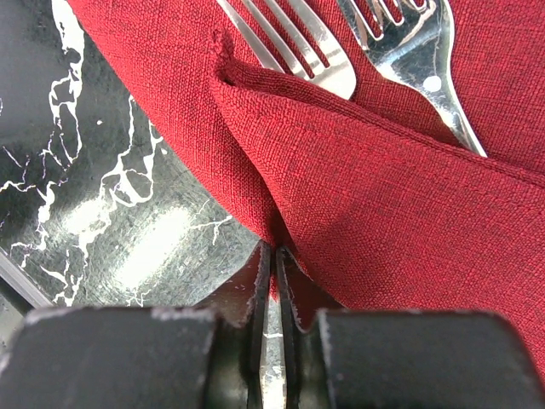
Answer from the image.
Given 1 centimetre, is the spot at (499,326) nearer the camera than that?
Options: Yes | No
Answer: No
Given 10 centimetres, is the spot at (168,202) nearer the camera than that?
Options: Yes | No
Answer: No
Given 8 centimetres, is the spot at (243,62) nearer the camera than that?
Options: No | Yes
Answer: No
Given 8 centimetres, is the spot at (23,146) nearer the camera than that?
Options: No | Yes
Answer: No
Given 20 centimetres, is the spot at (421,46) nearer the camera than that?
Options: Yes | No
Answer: Yes
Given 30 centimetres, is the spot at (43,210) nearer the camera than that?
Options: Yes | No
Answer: Yes
